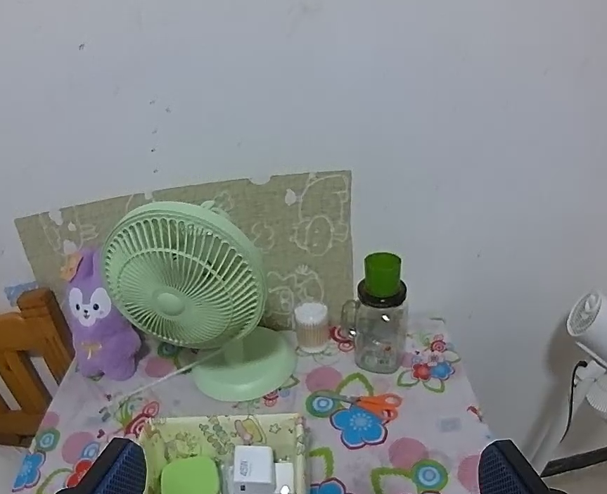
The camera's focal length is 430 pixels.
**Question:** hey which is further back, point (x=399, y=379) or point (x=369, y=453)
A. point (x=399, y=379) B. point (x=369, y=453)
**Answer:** A

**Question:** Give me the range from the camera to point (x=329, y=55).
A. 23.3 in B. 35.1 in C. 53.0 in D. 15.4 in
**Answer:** A

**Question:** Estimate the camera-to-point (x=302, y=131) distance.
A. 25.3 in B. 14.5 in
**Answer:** A

